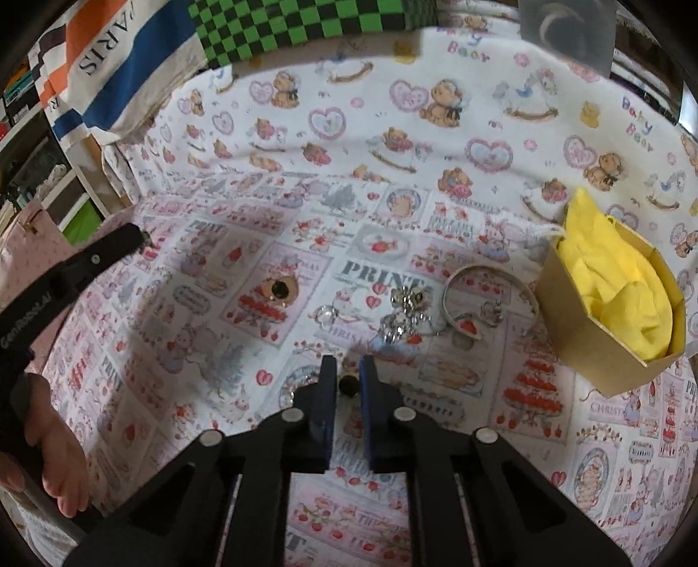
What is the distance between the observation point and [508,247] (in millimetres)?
171

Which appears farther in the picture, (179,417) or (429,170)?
(429,170)

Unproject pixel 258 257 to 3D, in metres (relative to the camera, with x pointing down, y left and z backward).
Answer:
(-0.028, 0.068, -0.195)

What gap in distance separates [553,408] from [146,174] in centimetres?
65.1

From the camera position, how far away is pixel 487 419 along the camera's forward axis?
0.11m

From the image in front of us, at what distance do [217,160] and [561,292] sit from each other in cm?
37.9

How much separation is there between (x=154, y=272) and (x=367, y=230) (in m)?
0.20

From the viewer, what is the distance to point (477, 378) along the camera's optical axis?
0.12m

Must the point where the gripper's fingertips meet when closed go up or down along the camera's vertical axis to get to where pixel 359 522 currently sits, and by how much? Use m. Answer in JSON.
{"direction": "down", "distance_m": 0.071}

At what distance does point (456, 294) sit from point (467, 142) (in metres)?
0.11

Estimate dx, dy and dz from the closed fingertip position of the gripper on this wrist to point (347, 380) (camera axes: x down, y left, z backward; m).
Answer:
(0.008, 0.001, -0.004)

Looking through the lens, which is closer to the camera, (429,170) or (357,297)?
(357,297)

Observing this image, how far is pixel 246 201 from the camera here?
0.790 ft

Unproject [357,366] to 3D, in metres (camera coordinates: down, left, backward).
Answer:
(0.038, -0.006, -0.140)

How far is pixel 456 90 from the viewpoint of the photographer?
128 mm

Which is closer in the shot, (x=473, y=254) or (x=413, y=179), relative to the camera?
(x=473, y=254)

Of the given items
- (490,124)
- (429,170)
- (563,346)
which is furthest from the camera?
(429,170)

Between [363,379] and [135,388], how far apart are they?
0.572ft

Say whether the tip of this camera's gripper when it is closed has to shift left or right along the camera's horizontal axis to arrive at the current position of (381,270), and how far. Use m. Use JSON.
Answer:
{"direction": "right", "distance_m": 0.021}

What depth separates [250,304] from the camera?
173mm

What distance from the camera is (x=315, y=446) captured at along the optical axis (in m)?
0.07

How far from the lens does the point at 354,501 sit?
9.8 centimetres

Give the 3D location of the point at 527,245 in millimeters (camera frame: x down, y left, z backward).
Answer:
(-38, -139, -170)

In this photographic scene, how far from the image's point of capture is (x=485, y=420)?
0.11 metres

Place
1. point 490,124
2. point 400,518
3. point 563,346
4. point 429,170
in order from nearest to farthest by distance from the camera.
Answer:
point 400,518 → point 563,346 → point 490,124 → point 429,170

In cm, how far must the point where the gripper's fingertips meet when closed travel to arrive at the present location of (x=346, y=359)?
1.4

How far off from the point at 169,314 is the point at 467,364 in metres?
0.21
